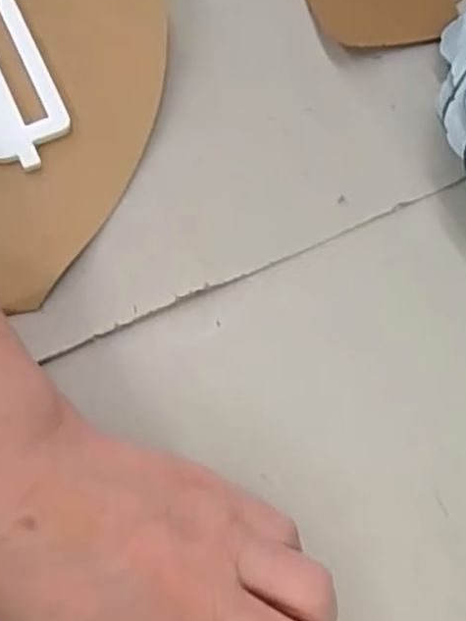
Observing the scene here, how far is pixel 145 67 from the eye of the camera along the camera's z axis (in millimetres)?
343

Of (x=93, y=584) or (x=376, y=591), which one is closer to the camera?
(x=93, y=584)

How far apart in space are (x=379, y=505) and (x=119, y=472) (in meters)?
0.11

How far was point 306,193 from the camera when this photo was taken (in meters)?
0.33

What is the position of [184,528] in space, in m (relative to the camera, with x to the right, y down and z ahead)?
(-0.016, 0.070, 0.238)

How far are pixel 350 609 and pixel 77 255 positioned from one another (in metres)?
0.18

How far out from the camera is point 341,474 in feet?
0.97

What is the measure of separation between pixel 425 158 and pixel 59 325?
18.1cm

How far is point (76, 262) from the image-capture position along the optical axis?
31.1 cm

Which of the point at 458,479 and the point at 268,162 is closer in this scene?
the point at 458,479

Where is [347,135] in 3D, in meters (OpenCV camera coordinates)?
(0.053, -0.082, 0.338)

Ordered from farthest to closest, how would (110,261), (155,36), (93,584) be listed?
(155,36)
(110,261)
(93,584)

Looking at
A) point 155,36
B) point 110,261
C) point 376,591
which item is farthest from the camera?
point 155,36

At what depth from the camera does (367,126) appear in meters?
0.34

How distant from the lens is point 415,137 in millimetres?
336

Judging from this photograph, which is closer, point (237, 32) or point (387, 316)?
point (387, 316)

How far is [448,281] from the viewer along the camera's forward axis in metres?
0.32

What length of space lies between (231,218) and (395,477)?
0.424 feet

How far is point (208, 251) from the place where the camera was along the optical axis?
316 mm

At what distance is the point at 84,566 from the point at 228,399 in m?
0.10

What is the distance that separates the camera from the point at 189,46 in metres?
0.35

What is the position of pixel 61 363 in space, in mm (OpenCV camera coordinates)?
(-72, 22, 299)

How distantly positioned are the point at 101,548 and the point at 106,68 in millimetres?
226
